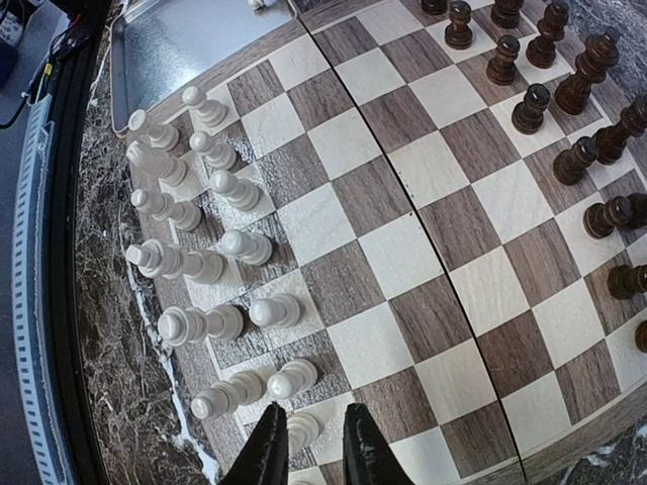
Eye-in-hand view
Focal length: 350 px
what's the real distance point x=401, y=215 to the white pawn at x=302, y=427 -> 10.7 centimeters.
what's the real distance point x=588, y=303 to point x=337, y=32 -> 19.4 centimeters.
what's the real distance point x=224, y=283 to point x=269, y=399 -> 6.2 centimeters.
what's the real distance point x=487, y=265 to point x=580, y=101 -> 9.5 centimeters.
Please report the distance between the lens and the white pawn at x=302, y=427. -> 14.5 centimeters.
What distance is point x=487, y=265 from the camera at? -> 13.6 centimeters.
